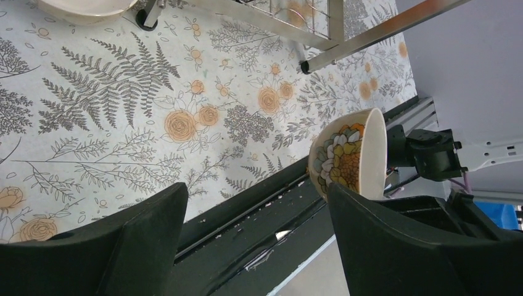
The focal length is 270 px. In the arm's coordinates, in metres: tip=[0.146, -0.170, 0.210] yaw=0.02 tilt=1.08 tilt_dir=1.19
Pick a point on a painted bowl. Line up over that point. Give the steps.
Painted bowl: pixel (347, 155)
Where the gripper would land: (161, 177)
Offset right in the picture ≈ 0.108 m
Offset up in the picture ≈ 0.021 m
Picture right, in the arm's axes = (cos(yaw), sin(yaw)) = (cos(0.02), sin(0.02)) = (1.000, 0.020)
Picture up, in the arm's axes = (-sin(yaw), cos(yaw)) = (-0.020, 1.000)
Move = offset right × picture right + offset up × picture up = 0.108 × (1.000, 0.020) + 0.021 × (-0.020, 1.000) = (0.108, 0.023) m
Goal = tip + move = (0.146, -0.170) + (0.108, 0.023) = (0.254, -0.147) m
Distance to move = √(0.108² + 0.023²) = 0.110 m
Lined up before the move (within 0.02 m)? 0.110 ≥ 0.02, so no
